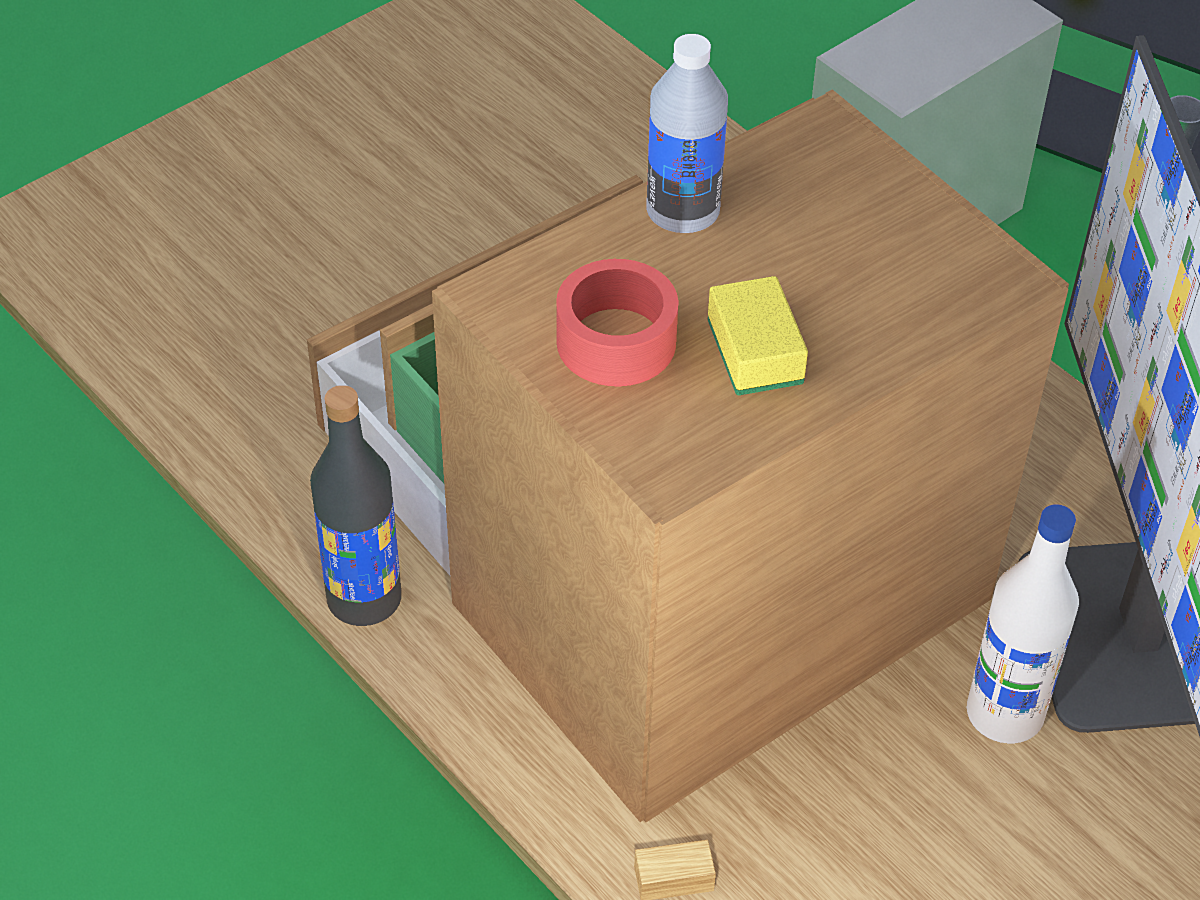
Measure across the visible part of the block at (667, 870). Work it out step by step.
Actual size ≈ 7.1 cm
Opposite edges: (636, 875), (713, 864)
Size in pixels = √((713 - 636)² + (875 - 864)²) = 78 px
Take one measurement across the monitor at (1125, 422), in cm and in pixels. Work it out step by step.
Actual size ≈ 62.1 cm
Opposite edges: (1125, 78), (1125, 729)
Size in pixels = 729 - 78 = 651 px
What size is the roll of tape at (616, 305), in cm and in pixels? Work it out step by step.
Actual size ≈ 11.0 cm
Opposite edges: (616, 259), (616, 385)
Size in pixels = 385 - 259 = 126 px
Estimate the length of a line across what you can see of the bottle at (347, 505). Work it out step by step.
Actual size ≈ 7.4 cm
Opposite edges: (314, 509), (392, 501)
Size in pixels = √((392 - 314)² + (509 - 501)²) = 78 px
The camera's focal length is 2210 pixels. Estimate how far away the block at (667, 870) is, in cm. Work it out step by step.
Depth = focal length · actual size / size in pixels = 2210 · 7.1 / 78 = 201.2 cm
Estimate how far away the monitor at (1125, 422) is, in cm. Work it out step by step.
Depth = focal length · actual size / size in pixels = 2210 · 62.1 / 651 = 210.8 cm
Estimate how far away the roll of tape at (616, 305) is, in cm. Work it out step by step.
Depth = focal length · actual size / size in pixels = 2210 · 11.0 / 126 = 192.9 cm
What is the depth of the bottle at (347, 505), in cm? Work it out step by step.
Depth = focal length · actual size / size in pixels = 2210 · 7.4 / 78 = 209.7 cm
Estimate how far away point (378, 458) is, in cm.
208.1
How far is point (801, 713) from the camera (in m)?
2.131
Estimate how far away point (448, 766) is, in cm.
210.9
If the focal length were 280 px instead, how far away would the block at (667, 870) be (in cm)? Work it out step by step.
Depth = focal length · actual size / size in pixels = 280 · 7.1 / 78 = 25.5 cm
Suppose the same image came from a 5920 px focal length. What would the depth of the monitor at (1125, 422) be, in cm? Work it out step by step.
Depth = focal length · actual size / size in pixels = 5920 · 62.1 / 651 = 564.7 cm
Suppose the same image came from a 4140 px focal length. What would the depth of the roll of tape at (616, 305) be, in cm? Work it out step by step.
Depth = focal length · actual size / size in pixels = 4140 · 11.0 / 126 = 361.4 cm
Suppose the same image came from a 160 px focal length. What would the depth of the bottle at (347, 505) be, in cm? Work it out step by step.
Depth = focal length · actual size / size in pixels = 160 · 7.4 / 78 = 15.2 cm
